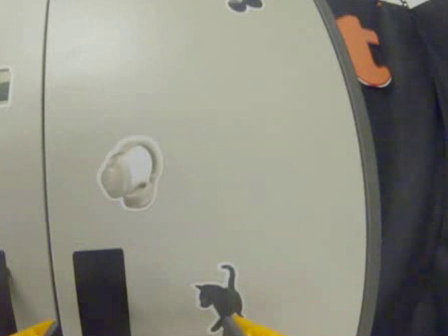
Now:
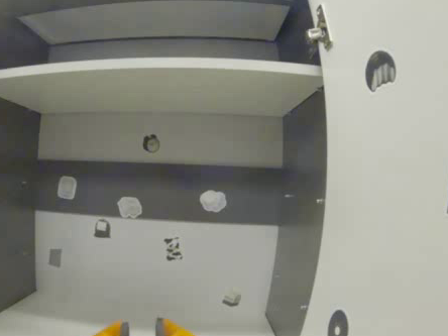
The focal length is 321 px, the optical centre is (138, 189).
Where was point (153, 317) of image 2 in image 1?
hidden
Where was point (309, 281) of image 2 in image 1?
hidden
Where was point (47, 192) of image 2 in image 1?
out of view
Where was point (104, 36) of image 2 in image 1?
hidden
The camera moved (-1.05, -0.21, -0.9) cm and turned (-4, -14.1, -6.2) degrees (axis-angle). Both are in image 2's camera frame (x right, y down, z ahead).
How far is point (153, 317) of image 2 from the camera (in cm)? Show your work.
Match in image 1: hidden, so can't triangulate
Depth ≈ 70.2 cm
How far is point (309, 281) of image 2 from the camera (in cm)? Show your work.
Match in image 1: hidden, so can't triangulate
Depth ≈ 41.5 cm
